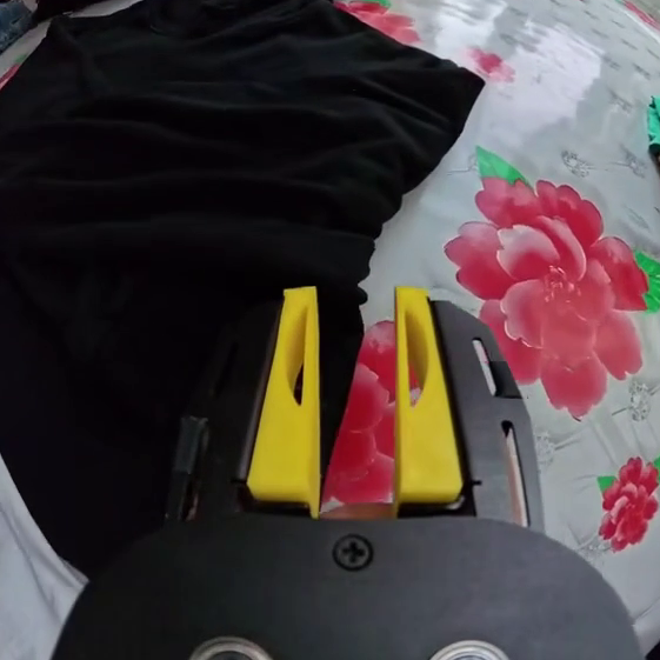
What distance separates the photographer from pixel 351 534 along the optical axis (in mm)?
50

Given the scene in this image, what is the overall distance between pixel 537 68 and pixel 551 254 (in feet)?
1.008

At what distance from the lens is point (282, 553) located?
0.158ft

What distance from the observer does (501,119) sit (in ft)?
0.902

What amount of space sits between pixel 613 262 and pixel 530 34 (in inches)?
16.07

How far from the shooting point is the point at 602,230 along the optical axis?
0.248 m

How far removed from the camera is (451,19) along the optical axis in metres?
0.321

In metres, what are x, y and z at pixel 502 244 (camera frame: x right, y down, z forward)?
(0.140, -0.068, 0.240)

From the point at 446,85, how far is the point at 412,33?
168 millimetres

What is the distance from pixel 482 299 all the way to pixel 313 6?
1.165 ft

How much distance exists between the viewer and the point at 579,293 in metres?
0.232

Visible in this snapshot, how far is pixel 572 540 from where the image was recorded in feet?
0.613

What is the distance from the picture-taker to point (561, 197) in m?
0.255

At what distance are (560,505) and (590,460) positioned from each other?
0.043 meters

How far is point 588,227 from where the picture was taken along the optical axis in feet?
0.814

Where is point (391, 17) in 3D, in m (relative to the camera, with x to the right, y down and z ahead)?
(0.080, -0.414, 0.313)

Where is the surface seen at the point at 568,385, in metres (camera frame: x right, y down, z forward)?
(0.184, 0.046, 0.215)

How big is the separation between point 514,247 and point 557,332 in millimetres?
77
